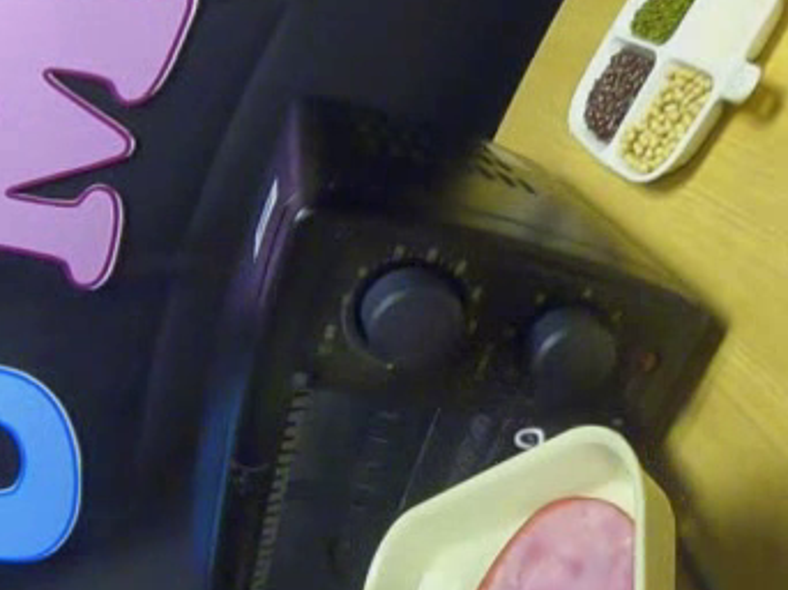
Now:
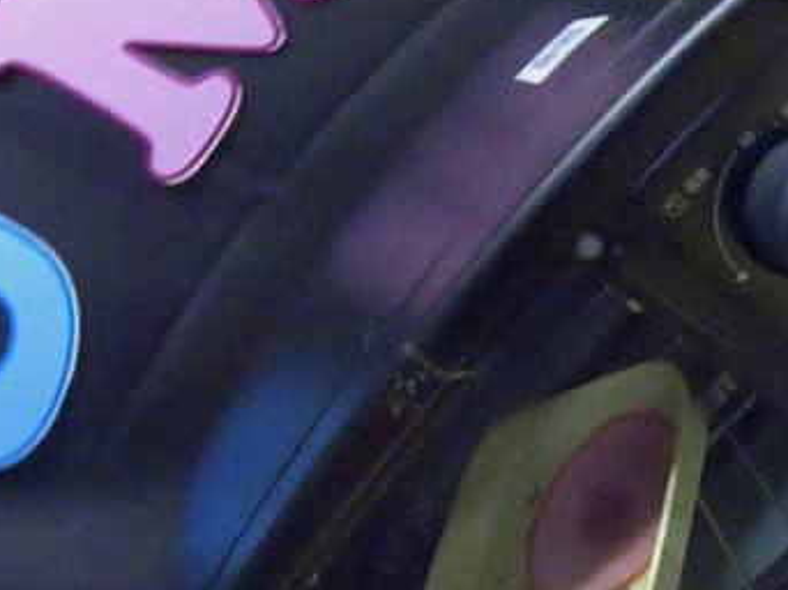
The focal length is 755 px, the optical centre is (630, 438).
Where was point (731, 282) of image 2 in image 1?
[387, 370]
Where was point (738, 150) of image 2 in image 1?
[344, 305]
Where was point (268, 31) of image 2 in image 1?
[119, 140]
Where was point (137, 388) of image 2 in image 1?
[136, 451]
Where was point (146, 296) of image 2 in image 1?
[113, 383]
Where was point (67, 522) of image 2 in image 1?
[119, 575]
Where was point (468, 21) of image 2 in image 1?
[279, 75]
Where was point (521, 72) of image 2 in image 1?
[253, 233]
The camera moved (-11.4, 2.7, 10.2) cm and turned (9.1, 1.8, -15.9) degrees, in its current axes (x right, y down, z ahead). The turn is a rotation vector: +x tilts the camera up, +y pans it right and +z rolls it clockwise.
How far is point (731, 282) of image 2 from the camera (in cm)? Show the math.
In image 1: (387, 370)
Lens distortion: too large to triangulate
Depth by eye ≈ 15.9 cm
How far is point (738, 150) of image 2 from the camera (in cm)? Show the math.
In image 1: (344, 305)
Lens distortion: too large to triangulate
Depth by eye ≈ 14.1 cm
